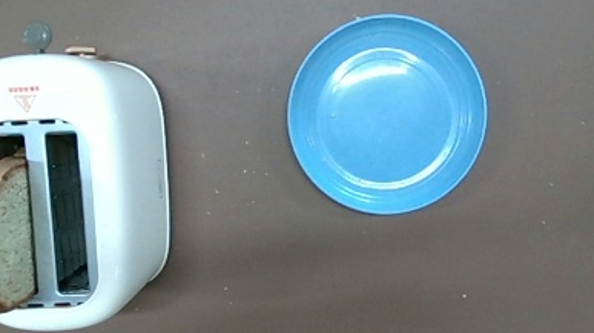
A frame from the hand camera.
**Question:** I'm curious how wide the blue plate is. (in m) Format: JSON
**Answer:** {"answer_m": 0.197}

**Question:** Figure out whether the toaster or the blue plate is nearer the camera. Format: JSON
**Answer:** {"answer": "toaster"}

